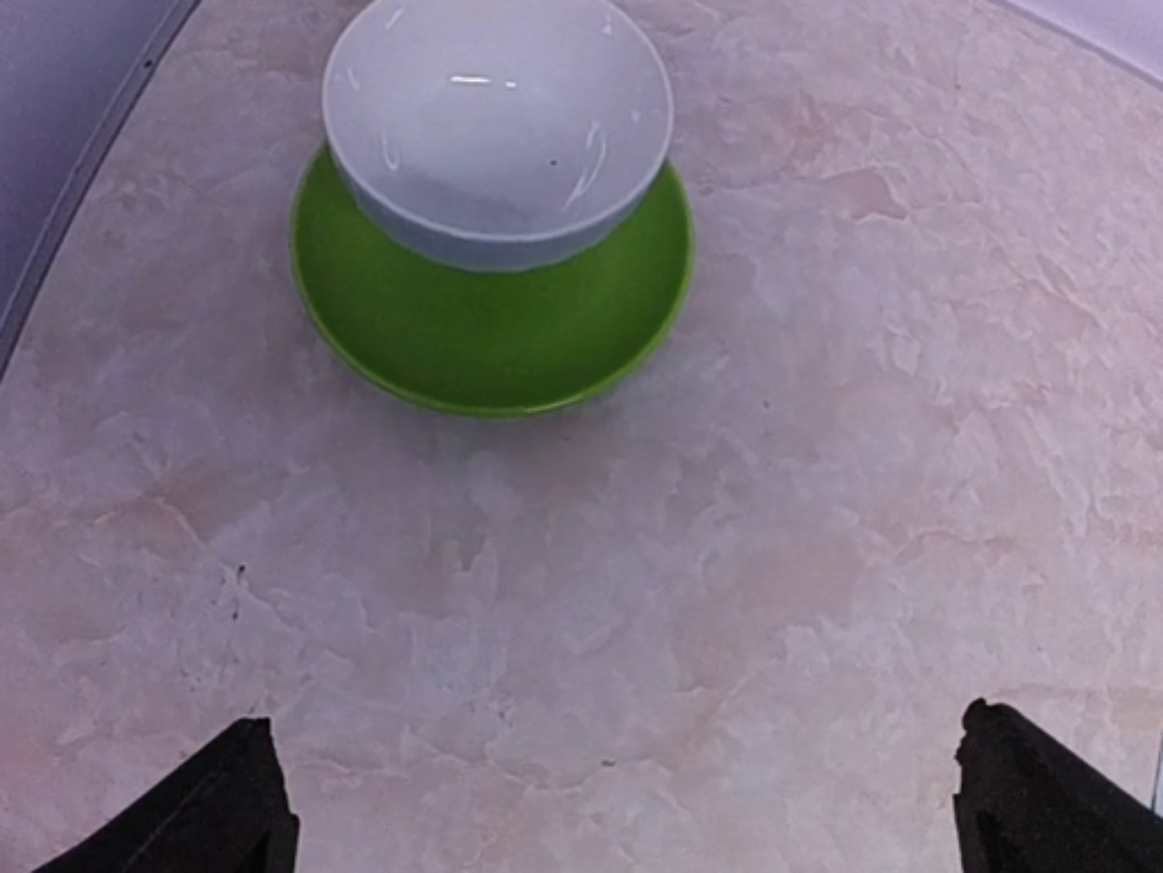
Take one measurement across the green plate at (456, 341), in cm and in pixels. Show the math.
Actual size ≈ 14.0 cm
Edges: (297, 277), (682, 295)
Size in the image = √((682 - 297)² + (295 - 277)²) = 385 px
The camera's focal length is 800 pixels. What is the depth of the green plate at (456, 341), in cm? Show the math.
Depth = focal length × actual size / size in the image = 800 × 14.0 / 385 = 29.1 cm
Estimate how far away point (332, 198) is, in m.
0.28
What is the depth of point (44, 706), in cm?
21.3
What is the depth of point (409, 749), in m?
0.24
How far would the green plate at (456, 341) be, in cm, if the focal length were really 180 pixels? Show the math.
Depth = focal length × actual size / size in the image = 180 × 14.0 / 385 = 6.5 cm
